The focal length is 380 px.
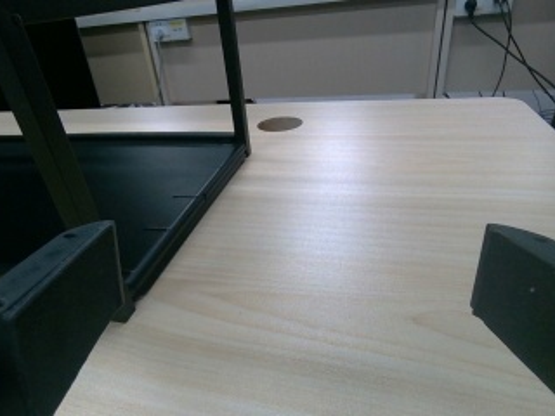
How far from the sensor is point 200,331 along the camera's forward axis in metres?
0.18

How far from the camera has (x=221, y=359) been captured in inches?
6.63

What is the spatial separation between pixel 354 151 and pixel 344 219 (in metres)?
0.12

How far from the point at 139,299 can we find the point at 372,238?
0.14m

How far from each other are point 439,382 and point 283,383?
0.205 ft

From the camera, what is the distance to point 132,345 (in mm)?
177

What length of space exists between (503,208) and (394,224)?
82mm

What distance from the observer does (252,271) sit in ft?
0.72

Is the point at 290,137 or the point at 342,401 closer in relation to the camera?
the point at 342,401

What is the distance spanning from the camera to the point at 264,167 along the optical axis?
33.6cm

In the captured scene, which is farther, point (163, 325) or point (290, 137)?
point (290, 137)

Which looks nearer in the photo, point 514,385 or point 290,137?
point 514,385

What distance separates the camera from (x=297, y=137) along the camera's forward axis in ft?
1.31

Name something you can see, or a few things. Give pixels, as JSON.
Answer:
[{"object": "round dark grommet", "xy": [280, 123]}]

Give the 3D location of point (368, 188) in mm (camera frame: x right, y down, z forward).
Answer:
(69, -15, 291)

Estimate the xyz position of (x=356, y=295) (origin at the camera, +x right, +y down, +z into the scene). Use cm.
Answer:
(4.1, 4.5, 19.7)

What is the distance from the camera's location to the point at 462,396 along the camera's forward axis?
0.15 m

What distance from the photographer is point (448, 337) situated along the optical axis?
0.17 metres
